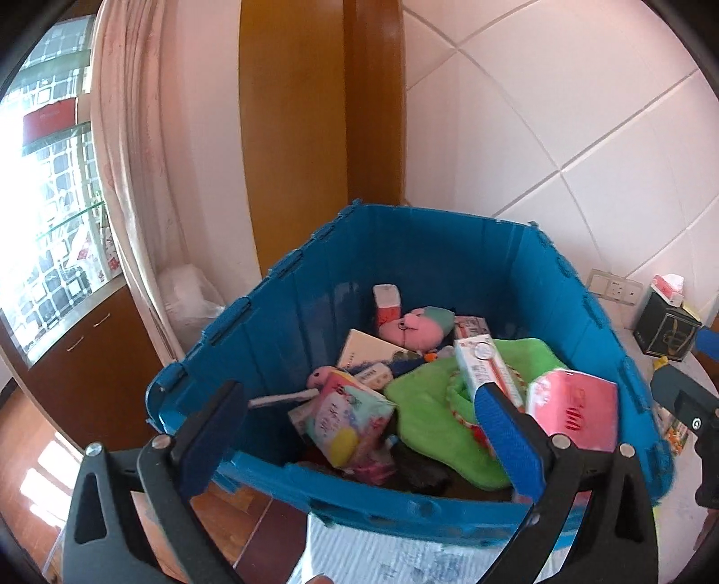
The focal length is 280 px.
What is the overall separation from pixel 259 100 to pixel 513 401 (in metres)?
0.78

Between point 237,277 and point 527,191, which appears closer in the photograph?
point 527,191

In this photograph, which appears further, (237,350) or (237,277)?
(237,277)

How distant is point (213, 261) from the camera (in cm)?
109.1

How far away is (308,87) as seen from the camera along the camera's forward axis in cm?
48.1

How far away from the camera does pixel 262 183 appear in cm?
65.3

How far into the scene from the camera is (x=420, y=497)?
11.2cm

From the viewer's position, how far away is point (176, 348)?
3.199ft

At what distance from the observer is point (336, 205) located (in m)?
0.63

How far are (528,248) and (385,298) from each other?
328 millimetres

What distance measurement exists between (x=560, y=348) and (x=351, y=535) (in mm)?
398

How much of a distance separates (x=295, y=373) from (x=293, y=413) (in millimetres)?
58

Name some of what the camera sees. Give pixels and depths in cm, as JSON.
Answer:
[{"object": "pink tissue pack", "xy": [575, 413], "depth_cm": 14.9}, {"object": "toothpaste box", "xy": [485, 364], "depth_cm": 25.8}, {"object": "green plush", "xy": [432, 413], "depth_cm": 25.4}, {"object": "blue crate", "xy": [450, 261], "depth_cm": 60.1}, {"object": "pink pig toy", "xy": [414, 328], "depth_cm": 52.7}]

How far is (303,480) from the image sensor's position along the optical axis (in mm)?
126

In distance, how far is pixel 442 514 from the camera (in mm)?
101

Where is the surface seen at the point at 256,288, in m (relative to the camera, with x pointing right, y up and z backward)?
(-0.107, 0.016, -0.275)

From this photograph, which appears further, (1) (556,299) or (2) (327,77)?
(2) (327,77)

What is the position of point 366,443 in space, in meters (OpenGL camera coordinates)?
(0.008, -0.133, -0.239)
